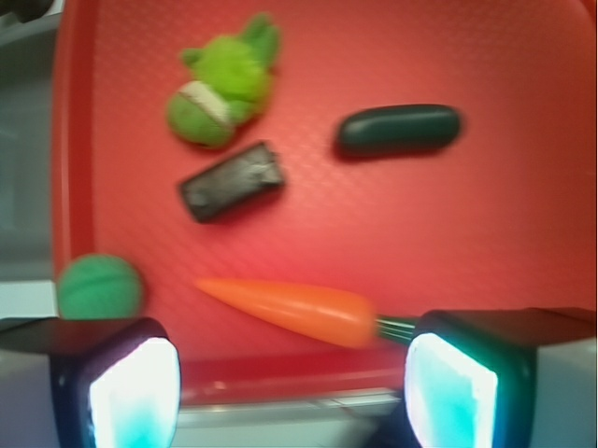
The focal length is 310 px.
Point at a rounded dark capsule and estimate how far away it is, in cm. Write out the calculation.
Position in the image: (398, 130)
Endpoints: (335, 135), (462, 124)
Size in the image = √((462 − 335)² + (135 − 124)²) = 127 px
Physical size ≈ 7.2 cm
Depth = focal length × physical size ÷ size in the image = 310 × 7.2 ÷ 127 = 17.6 cm
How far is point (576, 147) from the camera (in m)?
0.19
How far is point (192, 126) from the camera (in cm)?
16.5
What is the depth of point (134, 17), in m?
0.19
